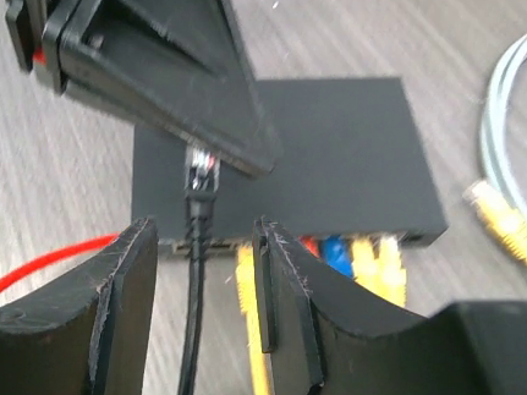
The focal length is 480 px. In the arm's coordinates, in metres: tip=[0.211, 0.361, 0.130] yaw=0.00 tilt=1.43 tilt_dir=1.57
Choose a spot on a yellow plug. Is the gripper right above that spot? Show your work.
Yellow plug: at (504, 220)
Spot straight below the gripper: (212, 326)
Offset right in the image ≈ 0.148 m
Offset up in the image ≈ 0.044 m
Image right, in the arm's axes = (cos(yaw), sin(yaw)) = (cos(0.00), sin(0.00)) = (1.000, 0.000)
Image up, in the arm's axes = (-sin(yaw), cos(yaw)) = (0.000, 1.000)
Move = offset right × image right + offset up × image up = 0.148 × (1.000, 0.000) + 0.044 × (0.000, 1.000) = (0.148, 0.044) m
Target = tip + move = (0.211, 0.361) + (0.148, 0.044) = (0.359, 0.405) m
Distance to move = √(0.148² + 0.044²) = 0.154 m
Lined up (within 0.02 m)? 0.154 ≥ 0.02, so no
